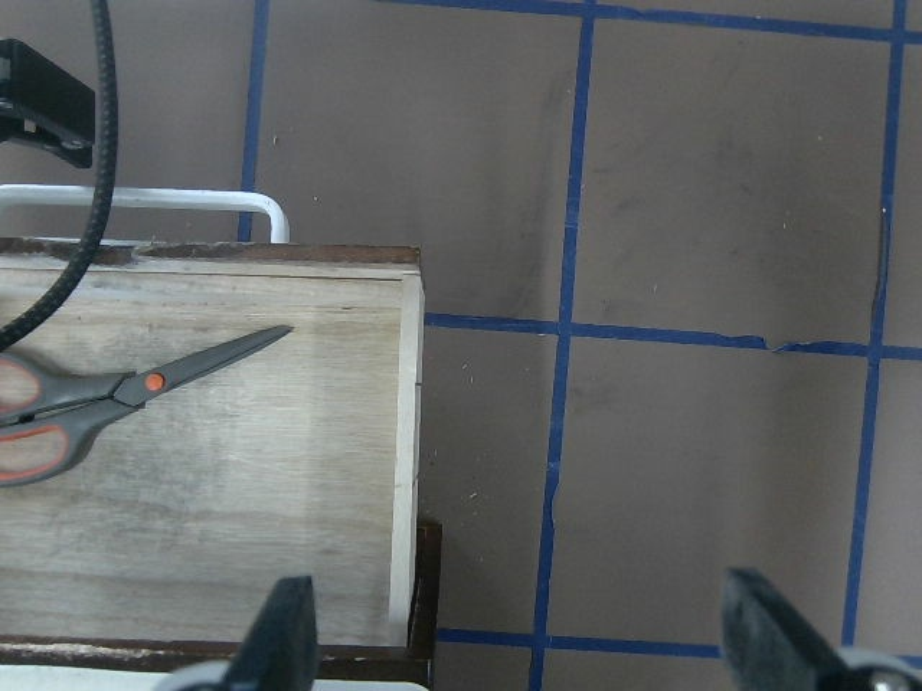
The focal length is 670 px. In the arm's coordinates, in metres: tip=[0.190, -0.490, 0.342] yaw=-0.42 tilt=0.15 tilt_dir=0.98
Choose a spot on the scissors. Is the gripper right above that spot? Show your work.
Scissors: at (52, 413)
Spot straight below the gripper: (473, 443)
Offset right in the picture ≈ -0.239 m
Offset up in the picture ≈ 0.033 m
Picture right, in the arm's axes = (cos(yaw), sin(yaw)) = (cos(-0.42), sin(-0.42)) = (0.913, -0.408)
Picture up, in the arm's axes = (-sin(yaw), cos(yaw)) = (0.408, 0.913)
Move = offset right * picture right + offset up * picture up = -0.239 * (0.913, -0.408) + 0.033 * (0.408, 0.913) = (-0.205, 0.128) m
Goal = tip + move = (0.190, -0.490) + (-0.205, 0.128) = (-0.015, -0.362) m
Distance to move = sqrt((-0.205)^2 + 0.128^2) = 0.242 m
Lined up (within 0.02 m)? 0.242 >= 0.02, so no
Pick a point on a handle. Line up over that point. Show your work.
Handle: at (39, 449)
Spot straight below the gripper: (473, 443)
Offset right in the picture ≈ -0.249 m
Offset up in the picture ≈ 0.013 m
Picture right, in the arm's axes = (cos(yaw), sin(yaw)) = (cos(-0.42), sin(-0.42)) = (0.913, -0.408)
Picture up, in the arm's axes = (-sin(yaw), cos(yaw)) = (0.408, 0.913)
Move = offset right * picture right + offset up * picture up = -0.249 * (0.913, -0.408) + 0.013 * (0.408, 0.913) = (-0.222, 0.113) m
Goal = tip + move = (0.190, -0.490) + (-0.222, 0.113) = (-0.032, -0.377) m
Distance to move = sqrt((-0.222)^2 + 0.113^2) = 0.249 m
Lined up already (within 0.02 m)? 0.249 >= 0.02, so no
